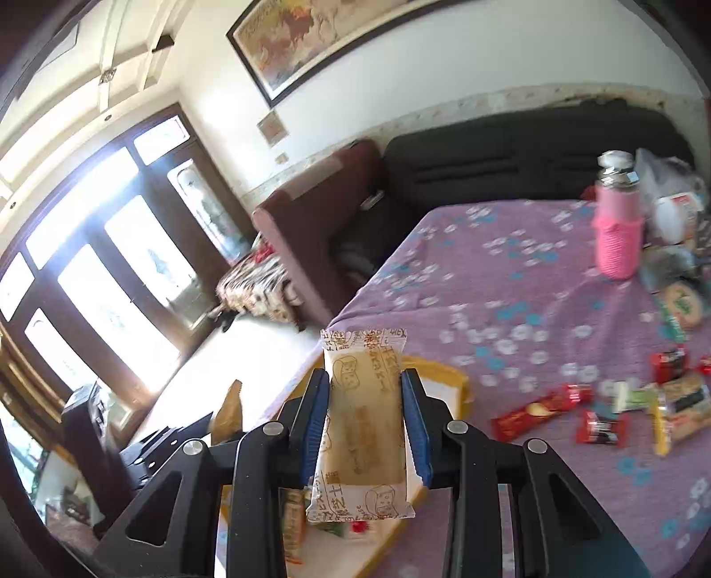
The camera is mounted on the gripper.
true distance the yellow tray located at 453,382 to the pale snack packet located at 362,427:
0.20 m
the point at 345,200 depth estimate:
1.55 m
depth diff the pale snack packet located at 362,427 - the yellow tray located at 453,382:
-0.17 m
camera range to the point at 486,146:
1.14 m
